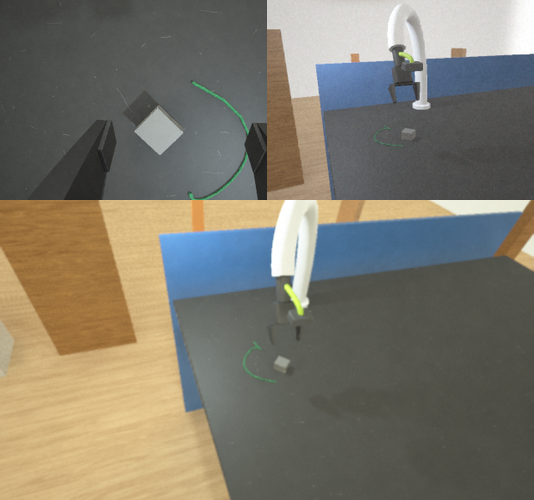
How far off is the block near (158, 130) from whoever took this picture?
A. 92 cm
B. 45 cm
C. 22 cm
C
Between pixel (73, 136) and pixel (241, 137), which is nearer the lens?
A. pixel (241, 137)
B. pixel (73, 136)
A
Where along the depth axis is pixel (224, 176), counting from the camera?
A. 87 cm
B. 24 cm
C. 165 cm
D. 46 cm
B
Tell me how far into the scene pixel (88, 54) sits, measured from the camera.
A. 48 cm
B. 26 cm
B
Need depth of pixel (160, 146) from the camera.
A. 43 cm
B. 22 cm
B
Work out how far pixel (13, 34) is from the camera's viewpoint.
A. 13 cm
B. 27 cm
B
Find the distance between pixel (187, 153) and the camera.
A. 25 cm
B. 10 cm
C. 16 cm
D. 6 cm
A
